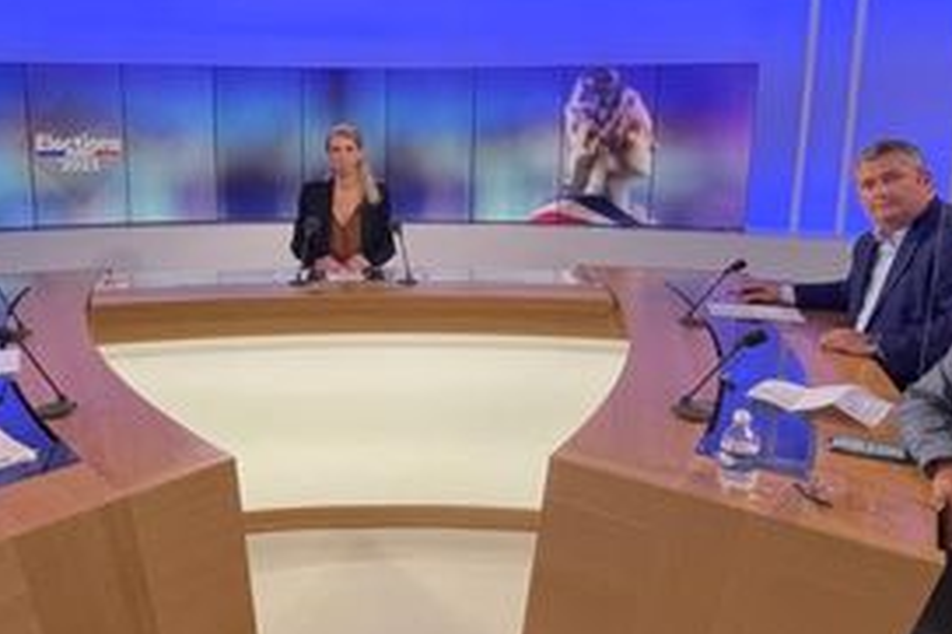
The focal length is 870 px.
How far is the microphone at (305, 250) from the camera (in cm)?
407.0
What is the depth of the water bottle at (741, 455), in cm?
172.1
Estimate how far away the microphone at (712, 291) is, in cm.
323.0
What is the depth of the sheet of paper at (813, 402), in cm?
209.6
